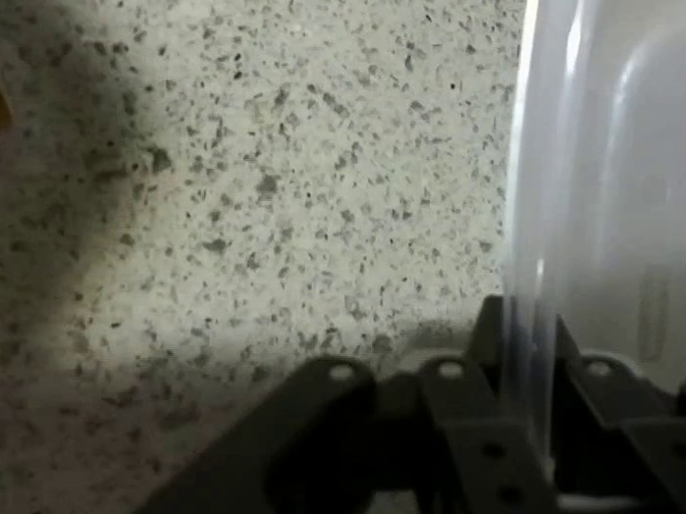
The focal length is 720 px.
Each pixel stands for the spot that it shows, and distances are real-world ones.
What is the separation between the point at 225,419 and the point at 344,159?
11.6 centimetres

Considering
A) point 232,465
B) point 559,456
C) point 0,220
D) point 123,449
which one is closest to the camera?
point 232,465

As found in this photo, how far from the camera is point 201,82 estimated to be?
0.264m

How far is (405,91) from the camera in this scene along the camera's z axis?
284 mm

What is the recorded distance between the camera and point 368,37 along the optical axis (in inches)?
10.84

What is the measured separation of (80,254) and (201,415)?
0.080 m

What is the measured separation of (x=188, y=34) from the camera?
0.259m

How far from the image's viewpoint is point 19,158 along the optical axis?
0.255m

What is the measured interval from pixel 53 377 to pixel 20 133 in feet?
0.297

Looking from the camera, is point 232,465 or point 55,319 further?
point 55,319

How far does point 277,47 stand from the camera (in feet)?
0.879

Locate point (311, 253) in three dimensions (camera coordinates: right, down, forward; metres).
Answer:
(-0.012, -0.001, 0.289)

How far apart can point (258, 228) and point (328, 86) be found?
0.199ft

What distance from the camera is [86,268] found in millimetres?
269

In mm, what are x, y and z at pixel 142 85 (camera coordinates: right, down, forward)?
(-71, -61, 259)

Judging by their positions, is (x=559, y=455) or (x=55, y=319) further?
(x=55, y=319)

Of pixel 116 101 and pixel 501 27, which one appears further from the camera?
pixel 501 27

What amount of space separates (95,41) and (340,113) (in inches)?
3.55

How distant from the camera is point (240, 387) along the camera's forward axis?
0.295 m

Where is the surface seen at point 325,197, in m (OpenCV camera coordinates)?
(-0.007, -0.024, 0.286)

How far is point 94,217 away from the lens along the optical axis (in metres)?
0.266

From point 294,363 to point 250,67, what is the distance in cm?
11.9

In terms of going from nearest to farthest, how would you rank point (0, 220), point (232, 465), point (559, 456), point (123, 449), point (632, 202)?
point (232, 465), point (559, 456), point (632, 202), point (0, 220), point (123, 449)
